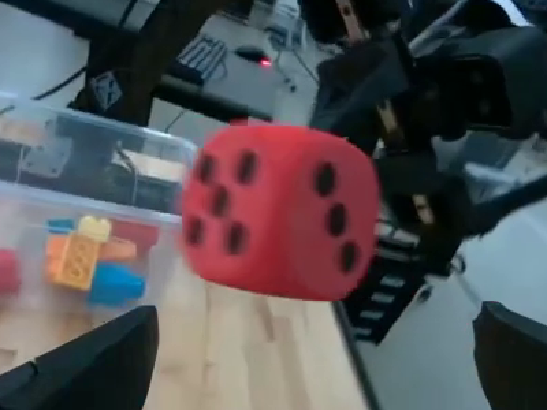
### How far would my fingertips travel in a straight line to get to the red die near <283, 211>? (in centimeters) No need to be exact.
roughly 9 cm

